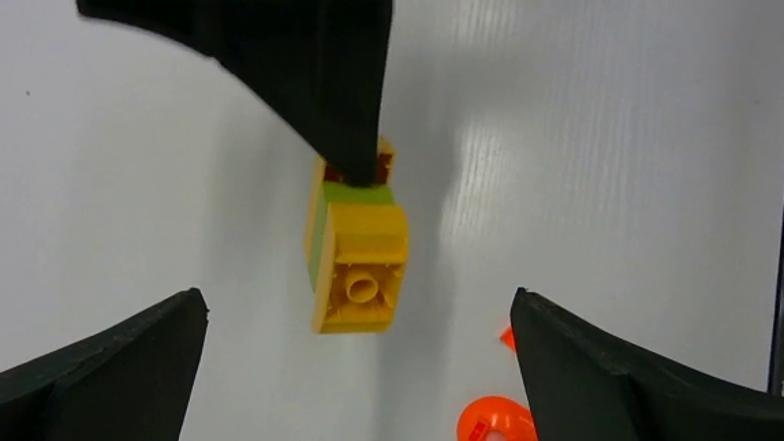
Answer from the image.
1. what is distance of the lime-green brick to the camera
Close to 226mm.
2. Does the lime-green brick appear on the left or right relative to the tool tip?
Left, judging by the image.
